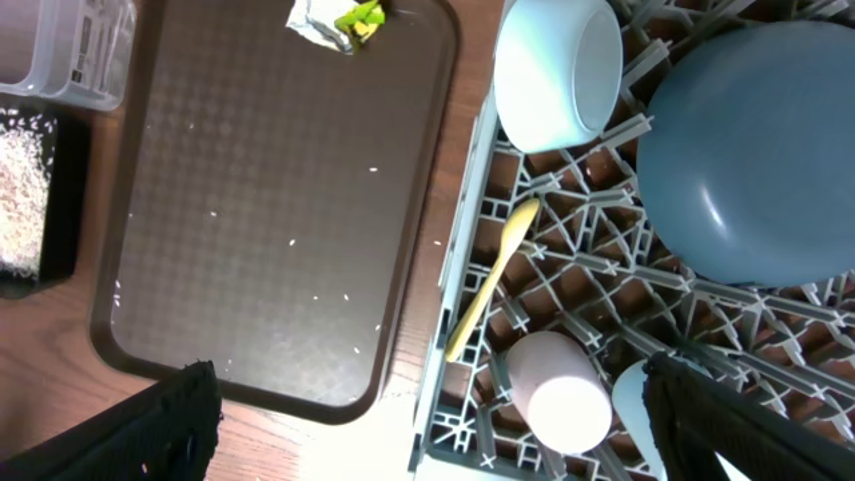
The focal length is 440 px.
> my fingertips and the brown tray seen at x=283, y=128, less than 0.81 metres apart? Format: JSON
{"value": true}
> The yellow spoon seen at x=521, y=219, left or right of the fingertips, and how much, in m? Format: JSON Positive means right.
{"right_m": 0.080}
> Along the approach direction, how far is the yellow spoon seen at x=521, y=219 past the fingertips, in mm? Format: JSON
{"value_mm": 266}
